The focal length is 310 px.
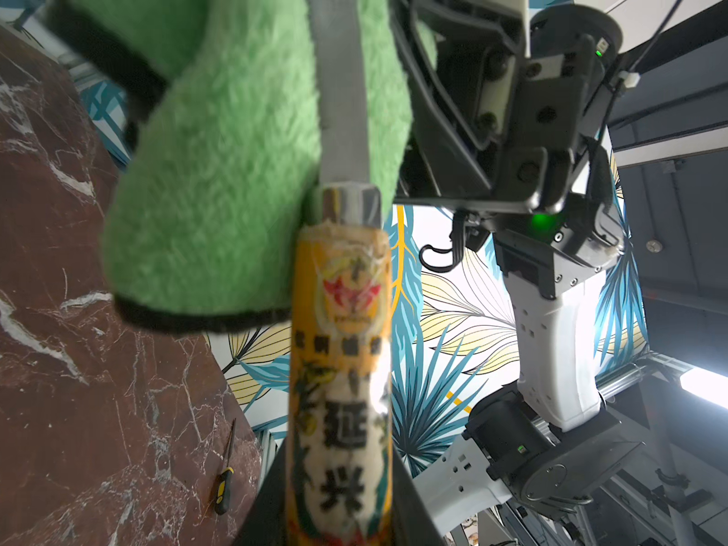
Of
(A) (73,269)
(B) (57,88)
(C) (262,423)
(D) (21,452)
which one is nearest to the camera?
(D) (21,452)

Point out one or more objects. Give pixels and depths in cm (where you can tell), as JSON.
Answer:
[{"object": "small yellow-and-black screwdriver", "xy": [224, 491], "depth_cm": 38.9}, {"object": "green rag", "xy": [221, 190], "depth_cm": 5.2}, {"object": "small sickle", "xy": [340, 377]}]

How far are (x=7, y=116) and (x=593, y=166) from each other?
21.52 inches

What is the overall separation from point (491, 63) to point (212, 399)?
0.541 meters

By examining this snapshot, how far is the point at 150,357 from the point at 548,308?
0.445 metres

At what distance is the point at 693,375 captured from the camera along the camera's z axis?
728 mm

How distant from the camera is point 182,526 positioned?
31.1cm

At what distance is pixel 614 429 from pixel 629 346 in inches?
25.21

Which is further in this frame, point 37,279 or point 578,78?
point 37,279

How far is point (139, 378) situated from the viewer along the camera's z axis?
335 mm

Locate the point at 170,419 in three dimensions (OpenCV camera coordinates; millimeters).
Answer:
(-243, 172, 362)

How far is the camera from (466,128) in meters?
0.110

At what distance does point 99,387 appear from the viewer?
0.904 ft

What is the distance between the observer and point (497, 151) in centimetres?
12.4

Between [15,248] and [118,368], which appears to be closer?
[15,248]

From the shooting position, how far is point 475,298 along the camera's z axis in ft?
2.366

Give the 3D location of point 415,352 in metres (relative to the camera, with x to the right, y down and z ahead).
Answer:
(0.112, 0.170, 0.711)

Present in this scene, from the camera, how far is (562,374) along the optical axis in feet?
1.010
